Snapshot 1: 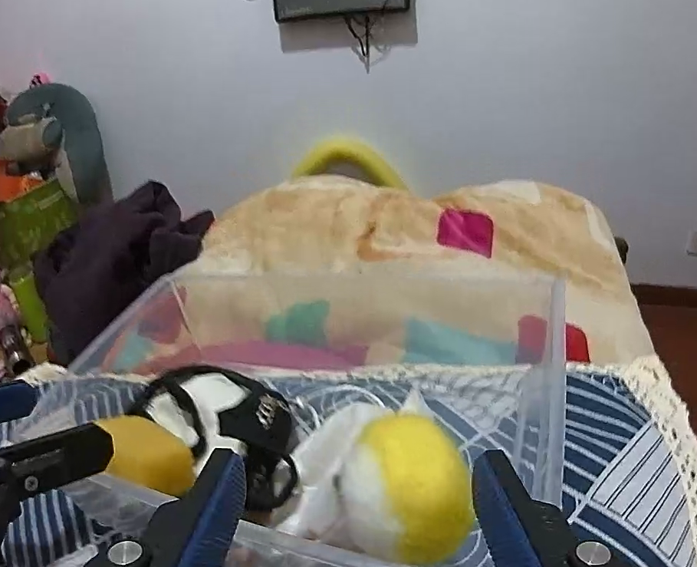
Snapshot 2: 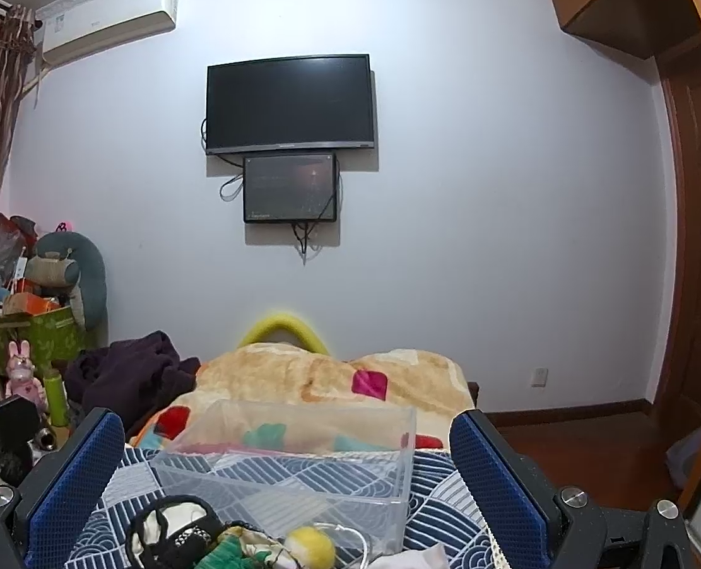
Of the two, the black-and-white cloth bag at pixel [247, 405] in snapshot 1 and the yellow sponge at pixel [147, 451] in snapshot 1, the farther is the black-and-white cloth bag.
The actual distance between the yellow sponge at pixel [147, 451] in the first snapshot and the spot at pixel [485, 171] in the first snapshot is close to 1424 mm.
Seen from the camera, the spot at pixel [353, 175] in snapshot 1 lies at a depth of 1502 mm.
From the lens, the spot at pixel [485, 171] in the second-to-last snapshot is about 1441 mm away.
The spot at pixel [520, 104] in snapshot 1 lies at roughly 1316 mm from the camera.
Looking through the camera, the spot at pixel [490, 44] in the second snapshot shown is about 1557 mm away.
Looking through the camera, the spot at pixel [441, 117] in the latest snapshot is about 1607 mm away.
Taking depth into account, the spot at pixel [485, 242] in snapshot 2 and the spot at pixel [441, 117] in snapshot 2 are 581 mm apart.
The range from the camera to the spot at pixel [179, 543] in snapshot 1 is 73 mm.
